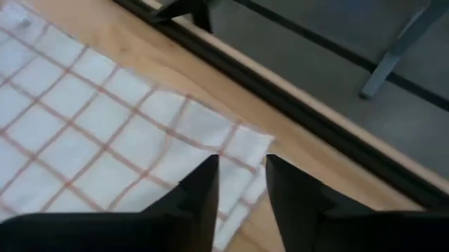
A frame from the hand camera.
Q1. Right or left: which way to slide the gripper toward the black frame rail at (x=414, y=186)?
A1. right

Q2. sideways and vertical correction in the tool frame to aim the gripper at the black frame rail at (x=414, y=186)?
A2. right: 194 mm; down: 90 mm

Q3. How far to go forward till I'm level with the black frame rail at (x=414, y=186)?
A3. roughly 110 mm

